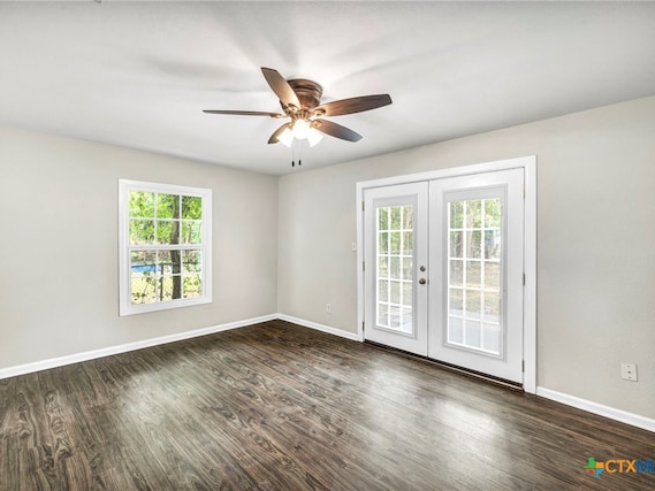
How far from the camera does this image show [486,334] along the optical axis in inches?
127

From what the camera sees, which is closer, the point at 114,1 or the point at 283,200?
the point at 114,1

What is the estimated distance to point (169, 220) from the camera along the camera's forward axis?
4190mm

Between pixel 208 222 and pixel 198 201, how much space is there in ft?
1.06

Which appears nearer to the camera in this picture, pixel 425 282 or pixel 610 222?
pixel 610 222

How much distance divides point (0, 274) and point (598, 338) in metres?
5.29

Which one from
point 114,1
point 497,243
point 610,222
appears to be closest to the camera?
point 114,1

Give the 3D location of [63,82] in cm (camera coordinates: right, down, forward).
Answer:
(-178, -110, 209)

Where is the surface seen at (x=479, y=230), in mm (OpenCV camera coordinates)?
(1494, -148, 3238)

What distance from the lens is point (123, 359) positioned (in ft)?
11.5

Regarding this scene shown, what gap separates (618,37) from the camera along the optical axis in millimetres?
1737

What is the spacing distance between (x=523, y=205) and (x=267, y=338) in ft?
11.0

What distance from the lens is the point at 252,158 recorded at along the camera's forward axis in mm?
4137

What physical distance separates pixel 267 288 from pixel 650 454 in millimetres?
4452

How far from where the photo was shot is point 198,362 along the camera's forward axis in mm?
3477

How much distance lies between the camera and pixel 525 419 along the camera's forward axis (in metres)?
2.51

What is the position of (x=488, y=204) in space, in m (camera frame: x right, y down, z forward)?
(1.56, -0.40, 3.19)

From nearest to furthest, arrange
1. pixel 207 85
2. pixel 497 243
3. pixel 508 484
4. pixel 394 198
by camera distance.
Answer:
pixel 508 484 → pixel 207 85 → pixel 497 243 → pixel 394 198

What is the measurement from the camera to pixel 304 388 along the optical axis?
2.94 m

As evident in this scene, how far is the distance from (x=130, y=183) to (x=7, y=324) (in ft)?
6.09

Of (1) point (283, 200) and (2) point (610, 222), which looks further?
(1) point (283, 200)

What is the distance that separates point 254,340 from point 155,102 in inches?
119

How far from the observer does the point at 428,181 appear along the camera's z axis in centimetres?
359
